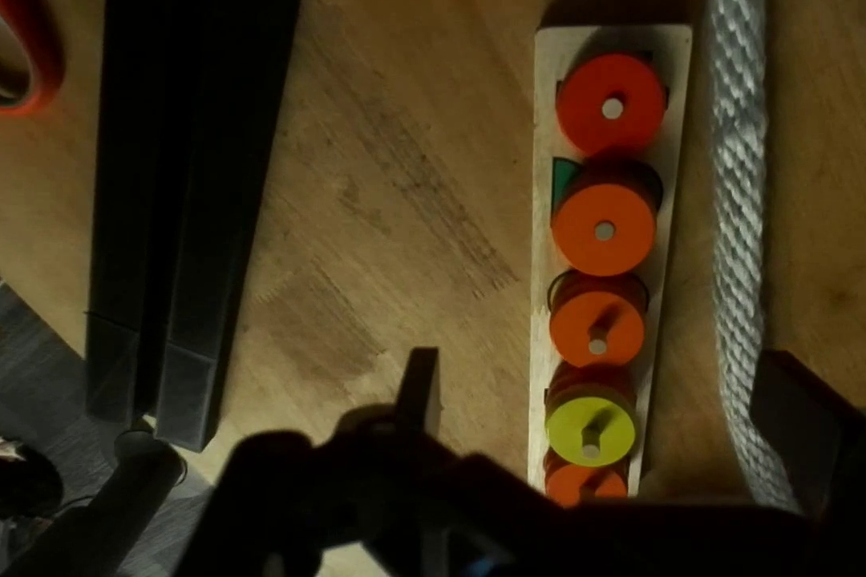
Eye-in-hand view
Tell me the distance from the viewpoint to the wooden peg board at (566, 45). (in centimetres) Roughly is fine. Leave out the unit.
20

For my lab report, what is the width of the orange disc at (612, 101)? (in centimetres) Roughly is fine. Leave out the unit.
4

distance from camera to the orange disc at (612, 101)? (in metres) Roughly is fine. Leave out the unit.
0.20

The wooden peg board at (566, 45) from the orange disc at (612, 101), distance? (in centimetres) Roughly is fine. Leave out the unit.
3

